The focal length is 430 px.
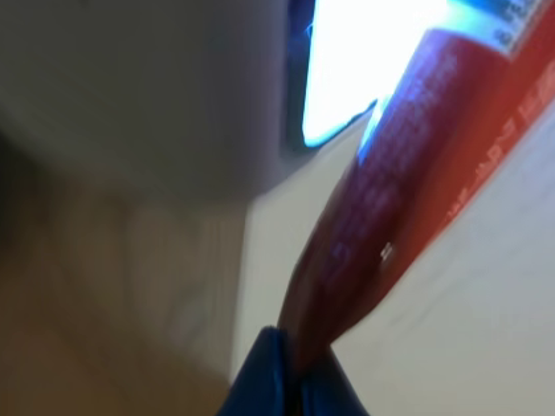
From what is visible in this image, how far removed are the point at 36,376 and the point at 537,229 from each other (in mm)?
246

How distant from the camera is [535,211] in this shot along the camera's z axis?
219 mm

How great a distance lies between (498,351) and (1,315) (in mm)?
312

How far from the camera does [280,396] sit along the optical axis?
0.212 feet

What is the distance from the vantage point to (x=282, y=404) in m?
0.06

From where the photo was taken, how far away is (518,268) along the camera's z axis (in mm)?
250

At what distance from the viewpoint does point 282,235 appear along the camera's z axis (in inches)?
14.34

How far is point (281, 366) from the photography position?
76mm

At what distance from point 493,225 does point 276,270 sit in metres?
0.21

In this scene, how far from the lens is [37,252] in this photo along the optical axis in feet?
0.44

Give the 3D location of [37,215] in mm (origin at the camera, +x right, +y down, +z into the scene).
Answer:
(-70, 2, 126)

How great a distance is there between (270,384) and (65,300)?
12.3cm

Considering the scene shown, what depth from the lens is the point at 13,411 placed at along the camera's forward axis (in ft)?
0.53

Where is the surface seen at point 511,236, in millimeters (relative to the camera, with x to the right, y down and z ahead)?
(130, 16, 236)

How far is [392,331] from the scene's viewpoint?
33.9 centimetres

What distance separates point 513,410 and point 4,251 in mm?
391

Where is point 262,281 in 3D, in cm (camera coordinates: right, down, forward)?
(-1.4, 7.3, 42.7)

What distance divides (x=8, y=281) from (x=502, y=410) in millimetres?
386
